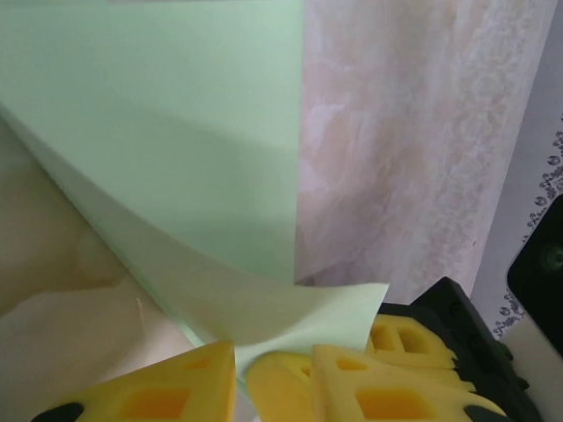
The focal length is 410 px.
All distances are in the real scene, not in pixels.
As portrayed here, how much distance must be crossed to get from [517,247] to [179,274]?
653 millimetres

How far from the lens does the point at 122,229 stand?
0.080m

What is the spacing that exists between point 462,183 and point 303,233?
23.6 centimetres

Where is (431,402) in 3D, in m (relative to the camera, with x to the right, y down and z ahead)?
(0.024, 0.031, 0.065)

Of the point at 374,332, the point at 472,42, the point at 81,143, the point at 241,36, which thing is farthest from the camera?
the point at 472,42

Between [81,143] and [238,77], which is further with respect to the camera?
[238,77]

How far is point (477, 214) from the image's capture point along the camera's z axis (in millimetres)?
439

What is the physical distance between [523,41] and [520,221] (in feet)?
1.039

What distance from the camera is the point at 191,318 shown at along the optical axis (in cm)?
9.9

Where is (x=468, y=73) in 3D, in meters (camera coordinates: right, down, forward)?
(0.118, -0.087, 0.259)

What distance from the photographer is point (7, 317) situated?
68mm

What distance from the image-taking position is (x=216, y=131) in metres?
0.095

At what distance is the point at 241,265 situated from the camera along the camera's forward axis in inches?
4.59

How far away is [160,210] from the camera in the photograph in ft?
0.287

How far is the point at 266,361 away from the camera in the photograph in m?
0.101

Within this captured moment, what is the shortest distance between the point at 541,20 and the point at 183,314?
1.630 ft

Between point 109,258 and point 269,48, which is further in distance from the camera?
point 269,48

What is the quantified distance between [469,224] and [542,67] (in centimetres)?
30.3

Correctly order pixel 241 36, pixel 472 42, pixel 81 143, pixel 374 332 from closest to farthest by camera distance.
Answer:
pixel 81 143
pixel 241 36
pixel 374 332
pixel 472 42

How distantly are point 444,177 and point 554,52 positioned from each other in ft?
1.360

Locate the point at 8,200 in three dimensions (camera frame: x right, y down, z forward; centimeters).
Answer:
(-4.4, -0.2, 6.3)

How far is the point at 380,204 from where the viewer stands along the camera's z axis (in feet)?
0.641
